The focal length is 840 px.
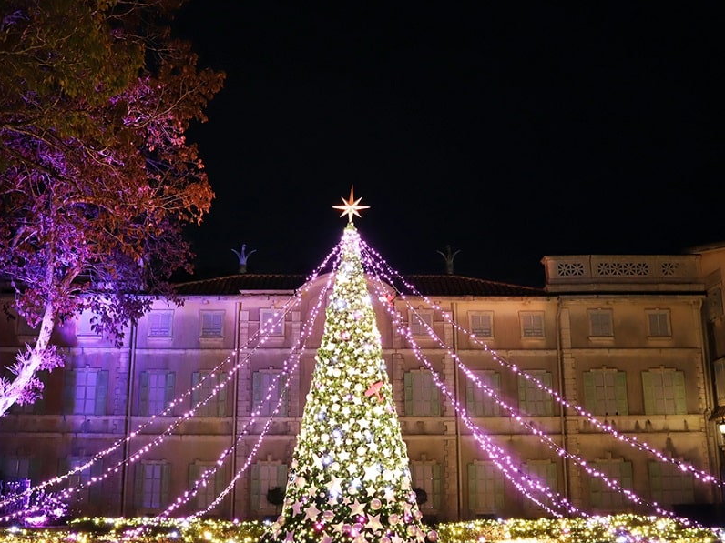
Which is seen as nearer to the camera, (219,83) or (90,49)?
(90,49)

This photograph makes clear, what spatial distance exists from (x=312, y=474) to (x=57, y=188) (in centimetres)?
738

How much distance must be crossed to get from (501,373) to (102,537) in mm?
15269

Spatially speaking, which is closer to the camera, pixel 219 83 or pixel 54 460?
pixel 219 83

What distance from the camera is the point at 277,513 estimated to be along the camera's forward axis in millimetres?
26113

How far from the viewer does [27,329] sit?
1093 inches

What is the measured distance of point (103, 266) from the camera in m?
19.8

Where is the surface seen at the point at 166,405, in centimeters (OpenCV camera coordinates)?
(-642, 438, 2735)

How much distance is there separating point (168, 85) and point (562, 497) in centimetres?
1877

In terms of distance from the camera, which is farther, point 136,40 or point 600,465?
point 600,465

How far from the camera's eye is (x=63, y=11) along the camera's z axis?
402 inches

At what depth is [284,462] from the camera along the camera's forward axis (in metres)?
26.8

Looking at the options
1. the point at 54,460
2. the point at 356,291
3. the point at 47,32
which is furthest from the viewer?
the point at 54,460

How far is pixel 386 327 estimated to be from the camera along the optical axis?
92.5ft

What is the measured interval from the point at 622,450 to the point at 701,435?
261 centimetres

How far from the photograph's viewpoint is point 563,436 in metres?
27.3

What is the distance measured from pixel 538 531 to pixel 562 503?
27.0 ft

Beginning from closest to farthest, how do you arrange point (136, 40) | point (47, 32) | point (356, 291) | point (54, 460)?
point (47, 32) < point (136, 40) < point (356, 291) < point (54, 460)

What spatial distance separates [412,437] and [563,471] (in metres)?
4.97

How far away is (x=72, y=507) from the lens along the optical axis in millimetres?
25876

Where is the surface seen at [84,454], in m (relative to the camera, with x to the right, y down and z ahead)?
(-8.96, 5.90, 26.91)

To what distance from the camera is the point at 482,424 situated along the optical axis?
27.6 meters

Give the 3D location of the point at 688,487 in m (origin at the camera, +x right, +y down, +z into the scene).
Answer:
(10.42, 6.95, 26.95)
